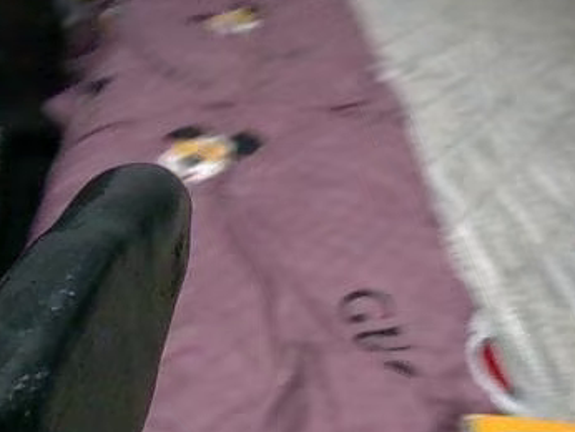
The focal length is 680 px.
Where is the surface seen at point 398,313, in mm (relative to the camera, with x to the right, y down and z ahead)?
(96, 84, 582)

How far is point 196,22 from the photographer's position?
46.67 inches

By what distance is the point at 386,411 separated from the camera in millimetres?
465

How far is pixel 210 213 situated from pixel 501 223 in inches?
12.59

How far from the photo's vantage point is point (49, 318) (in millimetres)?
65

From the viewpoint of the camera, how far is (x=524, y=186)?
792 millimetres

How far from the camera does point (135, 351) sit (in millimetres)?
84

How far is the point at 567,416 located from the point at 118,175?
1.719ft

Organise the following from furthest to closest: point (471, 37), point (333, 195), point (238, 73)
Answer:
point (471, 37)
point (238, 73)
point (333, 195)

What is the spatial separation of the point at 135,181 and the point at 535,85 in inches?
41.19

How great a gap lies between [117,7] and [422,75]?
1.955 feet

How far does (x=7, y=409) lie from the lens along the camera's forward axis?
0.06 meters

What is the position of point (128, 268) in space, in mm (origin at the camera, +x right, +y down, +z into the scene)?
(-18, 6, 78)

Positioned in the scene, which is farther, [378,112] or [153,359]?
[378,112]

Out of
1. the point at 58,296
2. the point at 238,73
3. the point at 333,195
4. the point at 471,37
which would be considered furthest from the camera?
the point at 471,37

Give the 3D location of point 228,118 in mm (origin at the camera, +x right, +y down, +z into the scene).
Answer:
(-78, -130, 903)

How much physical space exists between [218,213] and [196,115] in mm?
232

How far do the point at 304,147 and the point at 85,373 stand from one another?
77.1 centimetres

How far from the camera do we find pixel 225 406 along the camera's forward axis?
0.51m

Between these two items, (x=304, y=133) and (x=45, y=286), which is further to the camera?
(x=304, y=133)

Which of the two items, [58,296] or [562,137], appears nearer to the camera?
[58,296]

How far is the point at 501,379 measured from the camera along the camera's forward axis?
1.718 ft

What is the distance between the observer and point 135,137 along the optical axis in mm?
871
